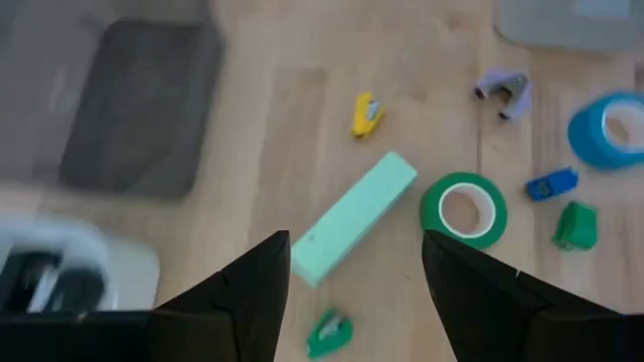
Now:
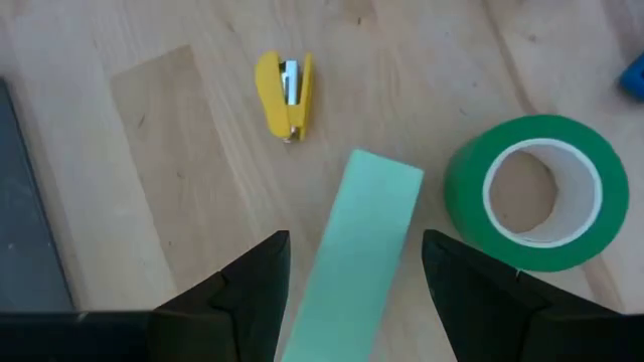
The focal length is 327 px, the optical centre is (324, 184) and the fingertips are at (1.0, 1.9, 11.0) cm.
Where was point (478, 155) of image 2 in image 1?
[443, 182]
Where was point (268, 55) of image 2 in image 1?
[365, 93]
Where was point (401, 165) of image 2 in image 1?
[408, 165]
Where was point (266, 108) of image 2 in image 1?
[355, 115]
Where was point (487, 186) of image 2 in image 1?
[442, 197]
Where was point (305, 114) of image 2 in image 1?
[371, 128]
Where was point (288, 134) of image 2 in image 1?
[359, 132]
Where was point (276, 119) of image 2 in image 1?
[358, 123]
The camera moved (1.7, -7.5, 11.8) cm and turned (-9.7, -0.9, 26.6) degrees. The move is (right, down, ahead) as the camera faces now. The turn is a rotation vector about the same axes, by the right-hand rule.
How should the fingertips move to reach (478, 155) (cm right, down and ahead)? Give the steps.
Match in image 1: (443, 182)
Lens distortion: small
Without the rotation = (443, 182) rotated by (9.7, 0.9, -26.6) degrees = (425, 71)
Parallax in y = 71 − 155 = -84 px
Pixels from centre = 71 − 184 = -113 px
Depth = (focal length × move down − pixels from centre × move ahead) / parallax = (327 × (-7.5) − (-113) × 11.8) / (-84) = (-2452.5 − (-1333.4)) / (-84) = -1119.1 / (-84) = 13.3 cm
Right of the camera = (x − centre x) × depth / focal length = (478 − 324) × 13.3 / 327 = 6.3 cm
Down from the camera = (y − centre y) × depth / focal length = (155 − 184) × 13.3 / 327 = -1.2 cm
From the fingertips = (right, down, depth) − fingertips = (6.3, -1.2, 13.3) − (1.0, 1.9, 11.0) = (5.3, -3.1, 2.3) cm
Between the fingers? no
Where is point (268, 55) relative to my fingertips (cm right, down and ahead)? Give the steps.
Match in image 1: (365, 93)
Lens distortion: small
Without the rotation = (365, 93) rotated by (9.7, 0.9, -26.6) degrees = (312, 21)
Parallax in x = 312 − 268 = 44 px
Pixels from centre = 312 − 324 = -12 px
Depth = (focal length × move right − pixels from centre × move ahead) / parallax = (327 × 1.7 − (-12) × 11.8) / 44 = (555.9 − (-141.6)) / 44 = 697.5 / 44 = 15.9 cm
Right of the camera = (x − centre x) × depth / focal length = (268 − 324) × 15.9 / 327 = -2.7 cm
Down from the camera = (y − centre y) × depth / focal length = (55 − 184) × 15.9 / 327 = -6.3 cm
From the fingertips = (right, down, depth) − fingertips = (-2.7, -6.3, 15.9) − (1.0, 1.9, 11.0) = (-3.7, -8.2, 4.9) cm
Between the fingers? no
